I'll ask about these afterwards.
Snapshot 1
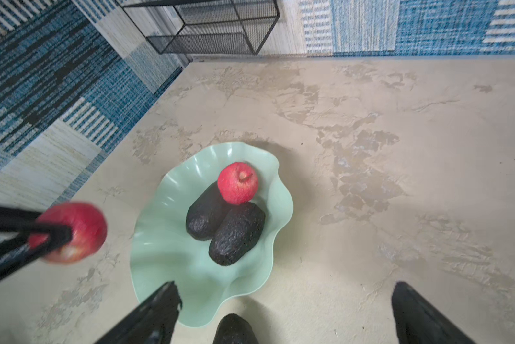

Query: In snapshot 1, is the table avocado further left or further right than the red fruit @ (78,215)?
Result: right
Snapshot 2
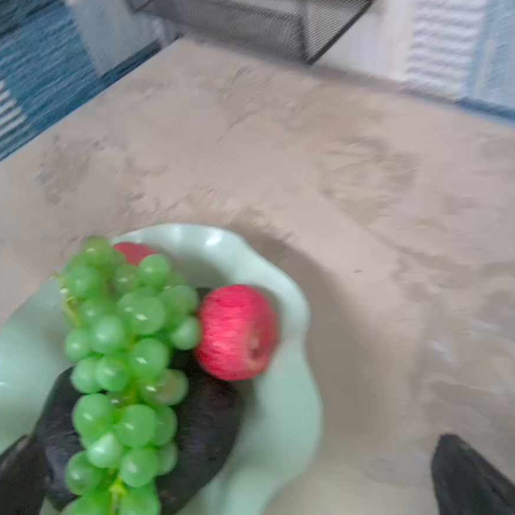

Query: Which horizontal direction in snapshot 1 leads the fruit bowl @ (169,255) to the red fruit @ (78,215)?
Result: left
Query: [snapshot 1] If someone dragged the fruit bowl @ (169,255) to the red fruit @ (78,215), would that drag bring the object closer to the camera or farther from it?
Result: closer
